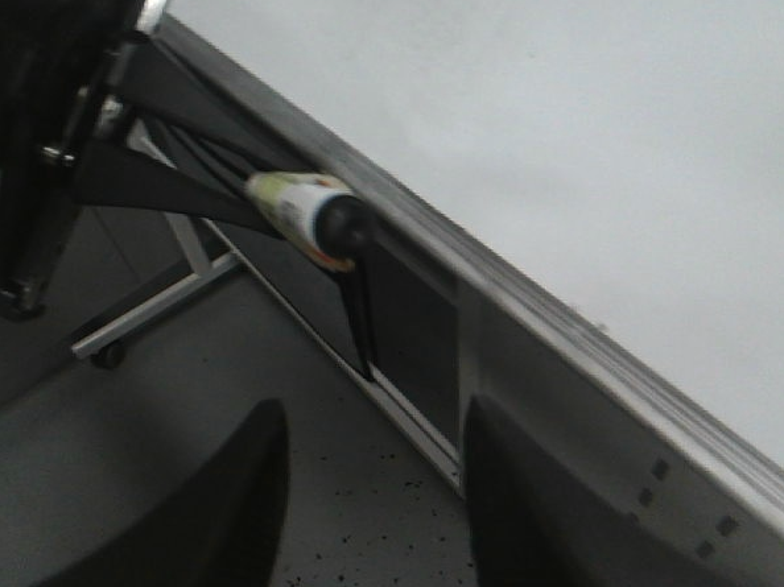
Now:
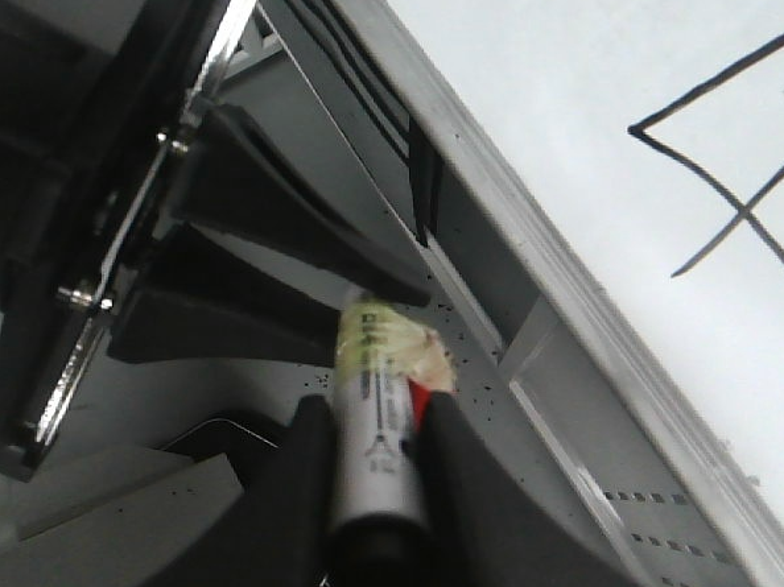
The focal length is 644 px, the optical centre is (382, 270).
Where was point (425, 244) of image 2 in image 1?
[371, 379]
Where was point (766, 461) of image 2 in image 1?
[605, 307]
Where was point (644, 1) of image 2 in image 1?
[444, 34]
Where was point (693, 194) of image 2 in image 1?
[503, 138]
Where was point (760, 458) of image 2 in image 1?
[601, 307]
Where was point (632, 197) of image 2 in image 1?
[467, 156]
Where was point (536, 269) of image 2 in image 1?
[414, 232]
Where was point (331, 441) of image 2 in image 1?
on the gripper
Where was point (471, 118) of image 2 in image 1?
[351, 146]
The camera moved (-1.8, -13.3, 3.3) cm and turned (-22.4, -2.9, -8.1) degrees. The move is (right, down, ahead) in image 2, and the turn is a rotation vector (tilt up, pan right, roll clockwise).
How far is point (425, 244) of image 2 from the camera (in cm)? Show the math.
Match in image 1: (371, 379)
Lens distortion: small
Corrected for the turn = (371, 379) rotated by (22.4, 2.9, 8.1) degrees = (407, 124)
Disparity in y = 124 - 244 = -120 px
Pixels from centre = 124 - 270 = -146 px
Depth = (focal length · move down - pixels from centre · move ahead) / disparity = (644 · (-13.3) - (-146) · 3.3) / (-120) = (-8565.2 - (-481.8)) / (-120) = -8083.4 / (-120) = 67.4 cm
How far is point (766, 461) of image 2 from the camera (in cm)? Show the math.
Match in image 1: (605, 307)
Lens distortion: small
Corrected for the turn = (605, 307) rotated by (22.4, 2.9, 8.1) degrees = (665, 83)
Disparity in y = 83 - 461 = -378 px
Pixels from centre = 83 - 270 = -187 px
Depth = (focal length · move down - pixels from centre · move ahead) / disparity = (644 · (-13.3) - (-187) · 3.3) / (-378) = (-8565.2 - (-617.1)) / (-378) = -7948.1 / (-378) = 21.0 cm
